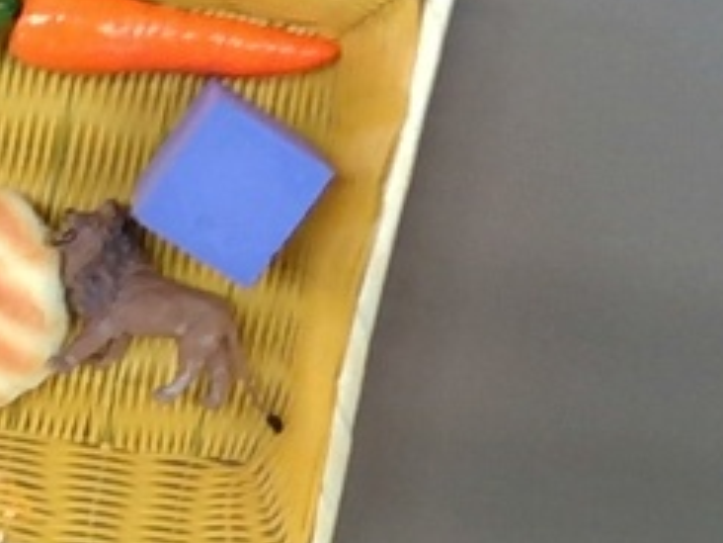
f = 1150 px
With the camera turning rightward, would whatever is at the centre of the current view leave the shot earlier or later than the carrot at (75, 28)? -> Later.
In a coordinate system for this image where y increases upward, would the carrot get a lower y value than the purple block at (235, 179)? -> No.
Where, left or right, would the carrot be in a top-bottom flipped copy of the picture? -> Left.
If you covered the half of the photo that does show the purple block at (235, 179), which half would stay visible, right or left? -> Right.
